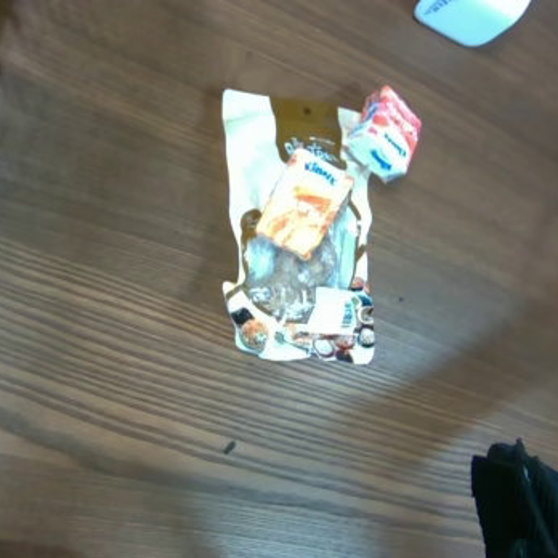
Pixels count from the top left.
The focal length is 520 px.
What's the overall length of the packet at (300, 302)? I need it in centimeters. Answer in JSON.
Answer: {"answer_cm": 22.4}
